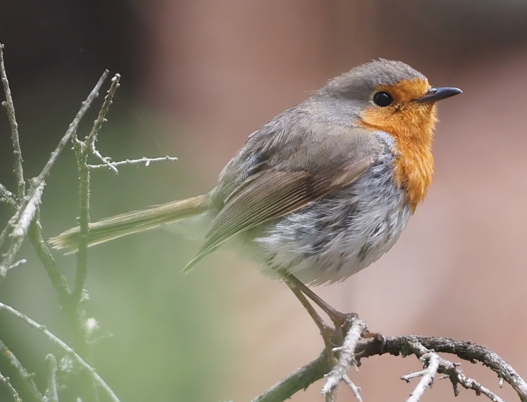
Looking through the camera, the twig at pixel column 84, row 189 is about 7 inches away.
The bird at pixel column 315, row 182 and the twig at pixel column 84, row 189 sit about 3 inches from each other.
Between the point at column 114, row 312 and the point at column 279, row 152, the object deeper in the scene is the point at column 279, row 152.
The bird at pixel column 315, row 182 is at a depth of 9 inches.
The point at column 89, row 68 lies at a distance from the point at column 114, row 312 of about 3 inches.
